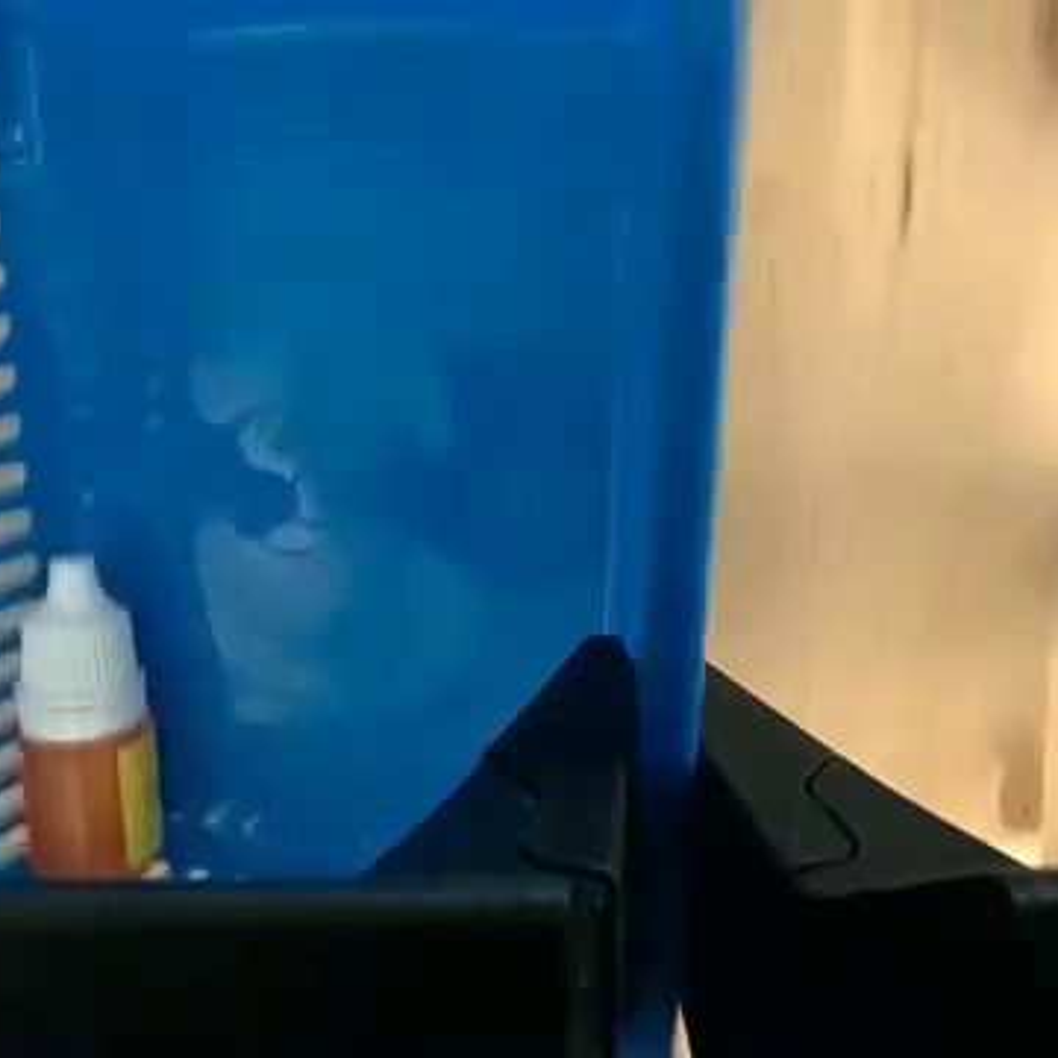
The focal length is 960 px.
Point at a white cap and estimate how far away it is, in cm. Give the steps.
Pixel: (83, 689)
Edge pixels: (80, 556), (80, 739)
Span in the image = 739 - 556 = 183 px
True span ≈ 3.1 cm
Distance from the camera = focal length × true span / span in the image = 960 × 3.1 / 183 = 16.3 cm
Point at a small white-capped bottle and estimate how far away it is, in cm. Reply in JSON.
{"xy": [89, 753], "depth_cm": 16.0}
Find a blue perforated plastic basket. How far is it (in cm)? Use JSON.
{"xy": [280, 342], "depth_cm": 16.7}
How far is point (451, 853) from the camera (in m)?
0.060
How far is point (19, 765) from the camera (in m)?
0.166
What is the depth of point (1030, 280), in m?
0.180
